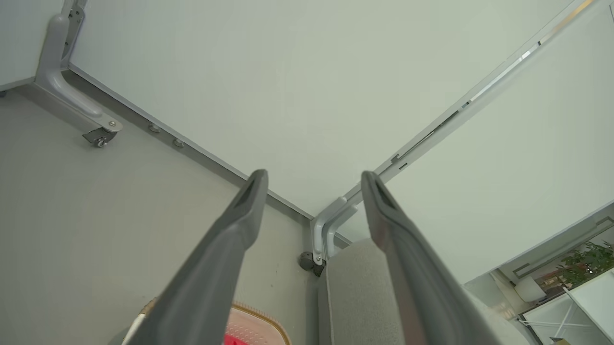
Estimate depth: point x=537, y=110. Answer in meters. I'd estimate 0.786 meters.
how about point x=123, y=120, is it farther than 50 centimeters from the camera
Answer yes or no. yes
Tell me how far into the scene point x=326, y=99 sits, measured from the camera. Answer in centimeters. Its depth is about 74.4 centimeters.
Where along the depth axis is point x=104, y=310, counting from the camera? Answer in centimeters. Point x=104, y=310 sits about 43.2 centimeters away.
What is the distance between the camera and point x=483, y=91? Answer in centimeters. Maybe 74.6 centimeters.
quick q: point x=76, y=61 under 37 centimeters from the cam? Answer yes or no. no
